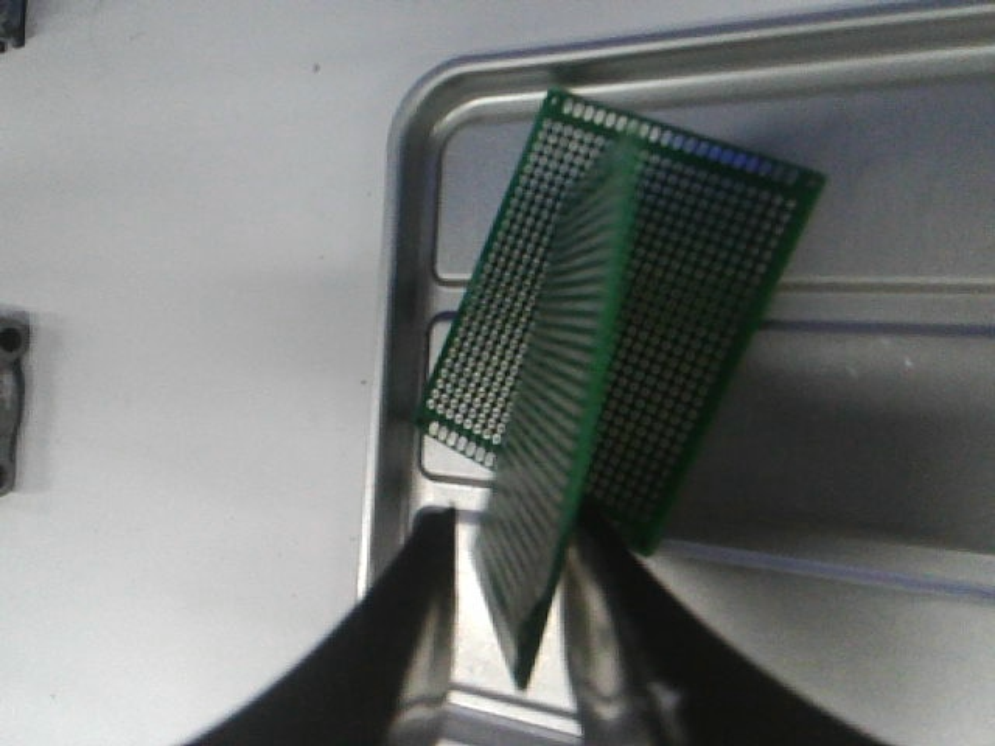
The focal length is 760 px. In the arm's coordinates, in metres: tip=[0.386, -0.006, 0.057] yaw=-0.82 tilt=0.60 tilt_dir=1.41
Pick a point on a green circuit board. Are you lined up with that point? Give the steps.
Green circuit board: at (568, 421)
Where the gripper would land, going straight down: (512, 565)
Offset right in the image ≈ 0.011 m
Offset up in the image ≈ 0.021 m
Image right, in the arm's axes = (cos(yaw), sin(yaw)) = (cos(-0.82), sin(-0.82)) = (0.682, -0.731)
Image up, in the arm's axes = (-sin(yaw), cos(yaw)) = (0.731, 0.682)
Move = offset right × image right + offset up × image up = 0.011 × (0.682, -0.731) + 0.021 × (0.731, 0.682) = (0.023, 0.006) m
New position = tip + move = (0.386, -0.006) + (0.023, 0.006) = (0.409, 0.000) m
Length of the move = √(0.023² + 0.006²) = 0.024 m
Lined up (within 0.02 m)? 0.024 ≥ 0.02, so no
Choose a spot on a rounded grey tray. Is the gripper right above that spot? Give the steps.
Rounded grey tray: at (408, 187)
Where the gripper would land, going straight down: (512, 565)
Offset right in the image ≈ -0.041 m
Offset up in the image ≈ 0.076 m
Image right, in the arm's axes = (cos(yaw), sin(yaw)) = (cos(-0.82), sin(-0.82)) = (0.682, -0.731)
Image up, in the arm's axes = (-sin(yaw), cos(yaw)) = (0.731, 0.682)
Move = offset right × image right + offset up × image up = -0.041 × (0.682, -0.731) + 0.076 × (0.731, 0.682) = (0.028, 0.082) m
New position = tip + move = (0.386, -0.006) + (0.028, 0.082) = (0.414, 0.076) m
Length of the move = √(0.028² + 0.082²) = 0.087 m
Lined up (within 0.02 m)? 0.087 ≥ 0.02, so no
